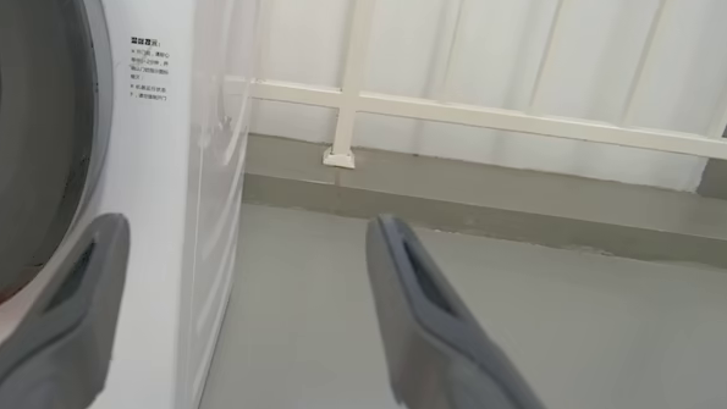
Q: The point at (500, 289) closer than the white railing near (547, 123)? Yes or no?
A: yes
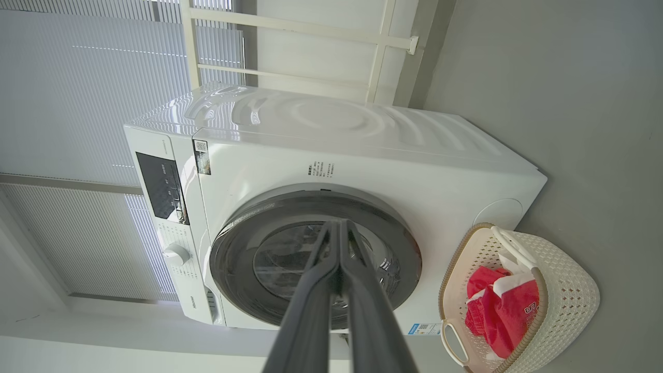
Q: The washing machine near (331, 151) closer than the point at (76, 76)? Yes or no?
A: yes
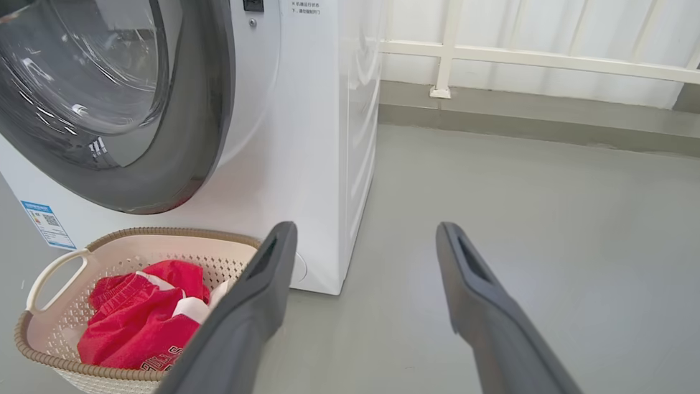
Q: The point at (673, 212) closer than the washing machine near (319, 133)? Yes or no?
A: no
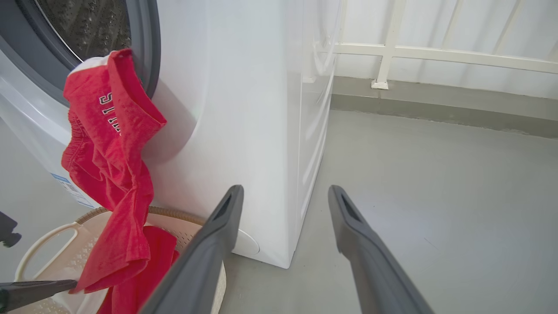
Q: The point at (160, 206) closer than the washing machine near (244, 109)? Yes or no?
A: no
